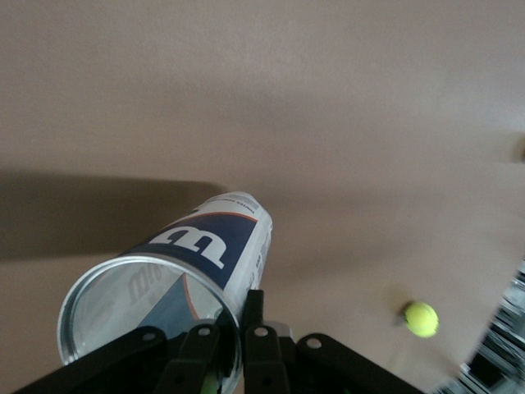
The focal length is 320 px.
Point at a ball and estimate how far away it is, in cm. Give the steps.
Location: (422, 319)
Edge pixels: (410, 330), (433, 308)
Size in the image = sqrt((433 - 410)^2 + (330 - 308)^2) = 32 px
Physical size ≈ 6.7 cm
Depth = focal length * physical size / size in the image = 320 * 6.7 / 32 = 67.0 cm
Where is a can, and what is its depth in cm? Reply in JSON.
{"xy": [194, 271], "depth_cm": 12.8}
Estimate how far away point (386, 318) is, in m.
0.677
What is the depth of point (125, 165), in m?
0.277
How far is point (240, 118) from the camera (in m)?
0.317
